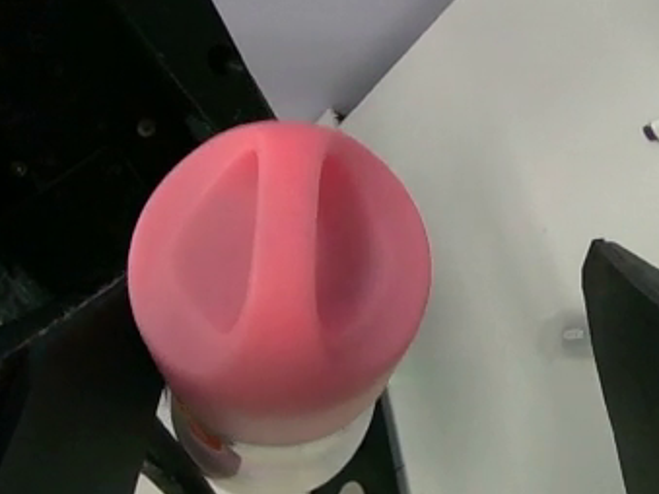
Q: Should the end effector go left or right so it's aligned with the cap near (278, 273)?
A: Pretty sure it's left.
